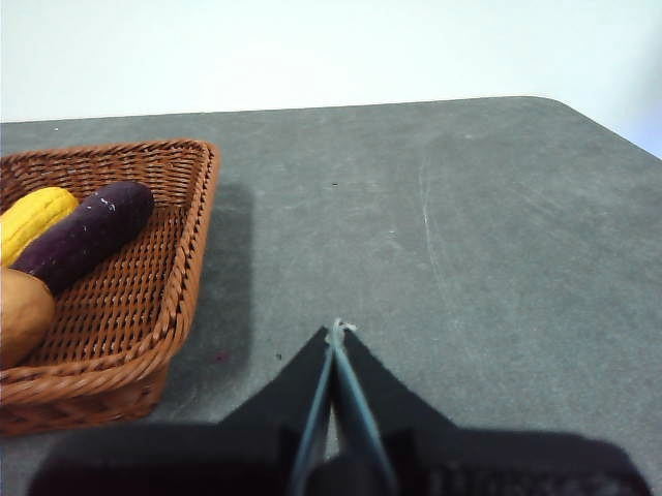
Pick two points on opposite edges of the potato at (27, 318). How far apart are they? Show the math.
Actual span ≈ 4.2 cm
Endpoints: (27, 274), (27, 353)
Span in pixels = 353 - 274 = 79 px
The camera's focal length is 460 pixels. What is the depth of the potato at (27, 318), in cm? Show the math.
Depth = focal length * actual span / span in pixels = 460 * 4.2 / 79 = 24.5 cm
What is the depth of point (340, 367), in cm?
10.6
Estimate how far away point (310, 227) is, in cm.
41.4
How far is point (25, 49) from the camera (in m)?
0.627
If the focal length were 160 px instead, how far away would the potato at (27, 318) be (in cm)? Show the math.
Depth = focal length * actual span / span in pixels = 160 * 4.2 / 79 = 8.5 cm
